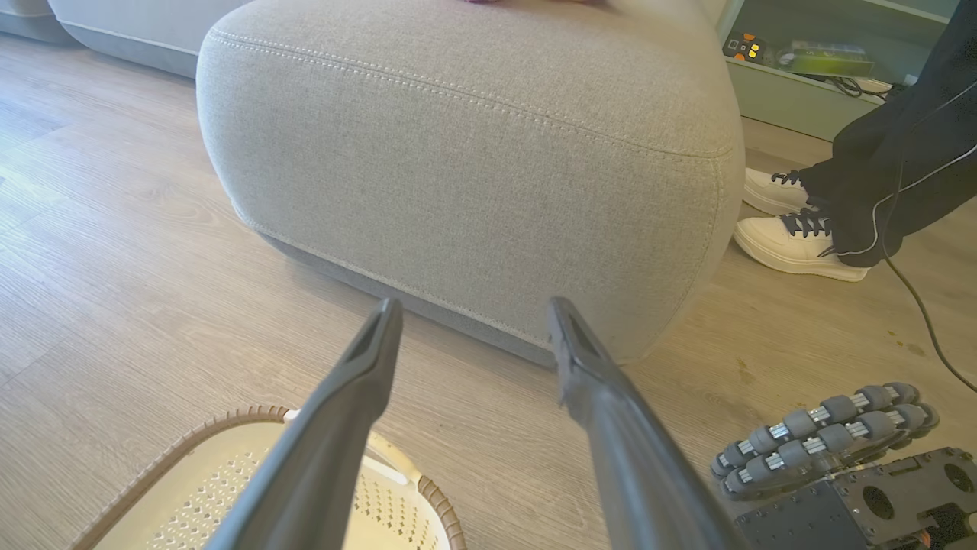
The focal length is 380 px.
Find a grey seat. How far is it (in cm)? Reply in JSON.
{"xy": [473, 152], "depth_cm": 30.0}
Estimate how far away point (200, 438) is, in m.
0.27
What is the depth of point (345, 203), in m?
0.38
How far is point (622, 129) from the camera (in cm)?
27.4
